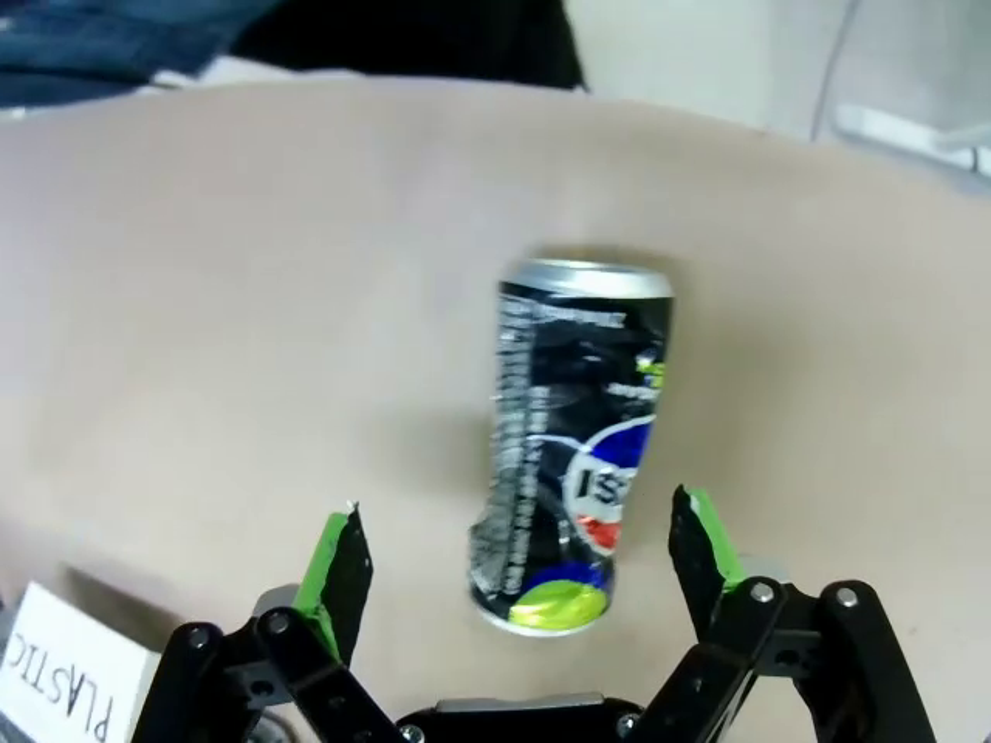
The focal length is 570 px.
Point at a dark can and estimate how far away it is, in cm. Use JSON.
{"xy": [582, 325], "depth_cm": 14.7}
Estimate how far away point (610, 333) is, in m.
0.147
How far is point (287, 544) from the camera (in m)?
0.242
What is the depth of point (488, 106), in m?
0.182
